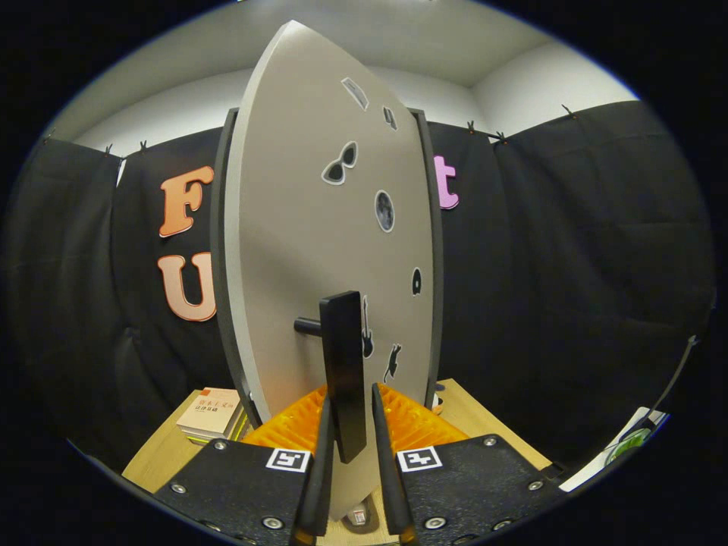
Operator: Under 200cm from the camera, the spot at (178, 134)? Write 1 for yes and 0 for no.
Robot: 1
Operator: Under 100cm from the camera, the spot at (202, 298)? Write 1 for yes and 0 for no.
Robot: 1
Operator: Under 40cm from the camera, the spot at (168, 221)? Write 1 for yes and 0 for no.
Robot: 0
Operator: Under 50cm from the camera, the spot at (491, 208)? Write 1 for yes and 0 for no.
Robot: 0
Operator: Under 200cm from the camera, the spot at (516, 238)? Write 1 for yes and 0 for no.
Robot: 1
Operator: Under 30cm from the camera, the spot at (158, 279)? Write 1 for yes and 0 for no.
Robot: 0
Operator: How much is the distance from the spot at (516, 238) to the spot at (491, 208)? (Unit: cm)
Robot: Best guess: 19.4cm.
